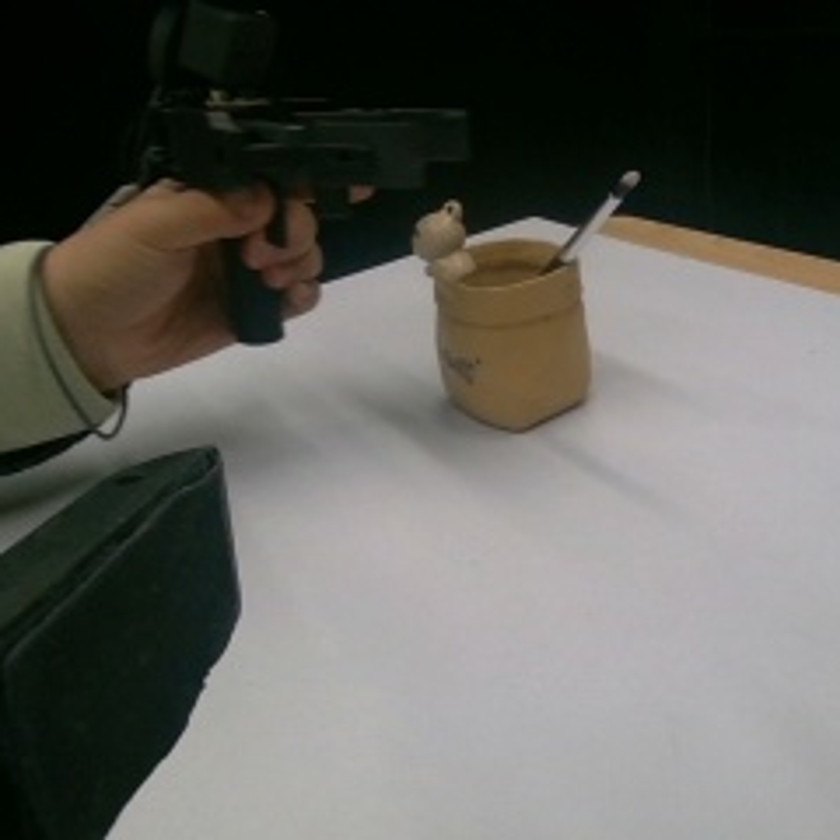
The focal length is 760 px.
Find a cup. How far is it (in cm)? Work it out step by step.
Pixel: (512, 316)
Opposite edges: (437, 338), (584, 330)
Span in pixels = √((584 - 437)² + (338 - 330)²) = 147 px
Real span ≈ 7.4 cm
Depth = focal length · real span / span in pixels = 760 · 7.4 / 147 = 38.3 cm
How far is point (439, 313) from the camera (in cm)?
38.6
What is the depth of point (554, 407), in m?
0.388
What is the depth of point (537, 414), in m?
0.385
